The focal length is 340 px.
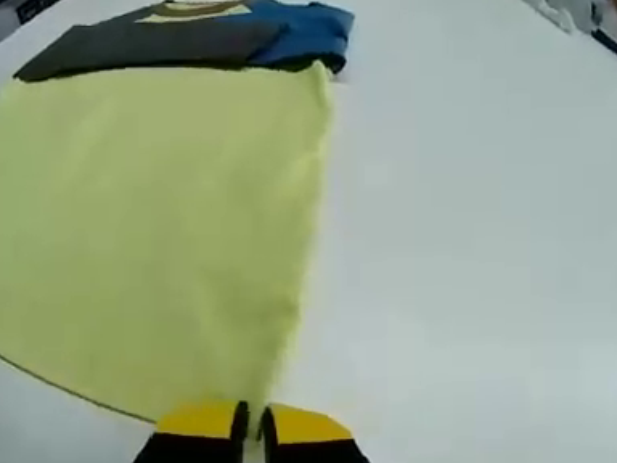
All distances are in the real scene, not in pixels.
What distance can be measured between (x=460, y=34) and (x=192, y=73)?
12.88 inches

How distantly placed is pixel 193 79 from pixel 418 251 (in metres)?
0.201

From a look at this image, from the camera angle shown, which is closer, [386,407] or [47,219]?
[386,407]

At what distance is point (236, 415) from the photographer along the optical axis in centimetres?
9.2

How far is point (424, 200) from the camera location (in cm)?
17.7

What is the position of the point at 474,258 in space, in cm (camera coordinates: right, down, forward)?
(8.6, 1.2, 15.9)

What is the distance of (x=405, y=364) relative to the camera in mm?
127

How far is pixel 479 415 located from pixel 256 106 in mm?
214

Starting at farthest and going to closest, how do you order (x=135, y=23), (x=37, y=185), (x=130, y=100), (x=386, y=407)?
(x=135, y=23), (x=130, y=100), (x=37, y=185), (x=386, y=407)

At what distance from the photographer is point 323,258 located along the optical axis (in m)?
0.152

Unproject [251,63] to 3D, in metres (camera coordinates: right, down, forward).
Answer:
(-0.040, -0.135, 0.245)

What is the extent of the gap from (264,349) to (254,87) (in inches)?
7.12

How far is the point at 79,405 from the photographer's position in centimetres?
10.3

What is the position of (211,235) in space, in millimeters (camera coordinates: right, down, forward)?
(-45, 2, 154)

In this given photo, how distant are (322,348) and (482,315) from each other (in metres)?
0.079

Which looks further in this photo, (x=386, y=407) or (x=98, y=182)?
(x=98, y=182)

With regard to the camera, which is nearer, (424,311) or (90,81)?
(424,311)

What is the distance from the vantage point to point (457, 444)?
0.357ft

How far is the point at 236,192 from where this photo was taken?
6.68 inches

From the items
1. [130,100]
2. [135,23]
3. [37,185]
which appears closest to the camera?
[37,185]

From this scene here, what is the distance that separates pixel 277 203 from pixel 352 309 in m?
0.064

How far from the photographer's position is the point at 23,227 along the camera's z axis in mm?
149

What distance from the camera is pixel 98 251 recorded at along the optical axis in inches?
5.69
